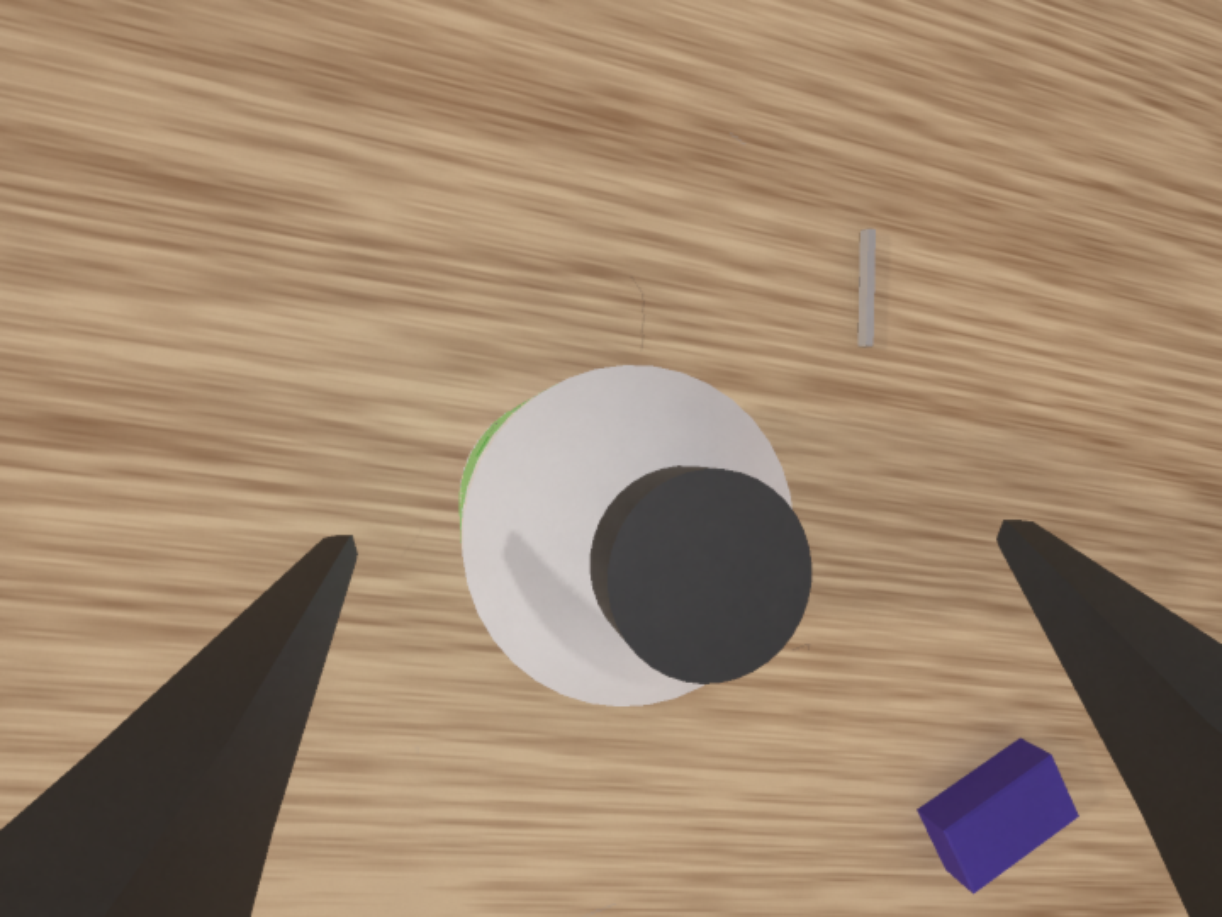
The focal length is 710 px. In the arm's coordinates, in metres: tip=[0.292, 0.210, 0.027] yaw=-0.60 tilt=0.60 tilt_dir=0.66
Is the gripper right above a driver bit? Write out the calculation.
Driver bit: pixel (866, 287)
Going straight down, the gripper lands at: (668, 532)
Gap right in the image ≈ 0.111 m
Gap up in the image ≈ 0.066 m
Image right, in the arm's axes = (cos(yaw), sin(yaw)) = (cos(-0.60), sin(-0.60)) = (0.825, -0.565)
Image up, in the arm's axes = (-sin(yaw), cos(yaw)) = (0.565, 0.825)
Move = gap right × image right + gap up × image up = 0.111 × (0.825, -0.565) + 0.066 × (0.565, 0.825) = (0.129, -0.008) m
New position = tip + move = (0.292, 0.210) + (0.129, -0.008) = (0.421, 0.202) m
Distance to move = √(0.129² + (-0.008)²) = 0.129 m
Lined up (within 0.02 m)? 0.129 ≥ 0.02, so no
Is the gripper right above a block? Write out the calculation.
Block: pixel (998, 814)
Going straight down, the gripper lands at: (668, 532)
Gap right in the image ≈ 0.155 m
Gap up in the image ≈ -0.122 m
Image right, in the arm's axes = (cos(yaw), sin(yaw)) = (cos(-0.60), sin(-0.60)) = (0.825, -0.565)
Image up, in the arm's axes = (-sin(yaw), cos(yaw)) = (0.565, 0.825)
Move = gap right × image right + gap up × image up = 0.155 × (0.825, -0.565) + (-0.122) × (0.565, 0.825) = (0.059, -0.188) m
New position = tip + move = (0.292, 0.210) + (0.059, -0.188) = (0.351, 0.022) m
Distance to move = √(0.059² + (-0.188)²) = 0.197 m
Lined up (within 0.02 m)? 0.197 ≥ 0.02, so no
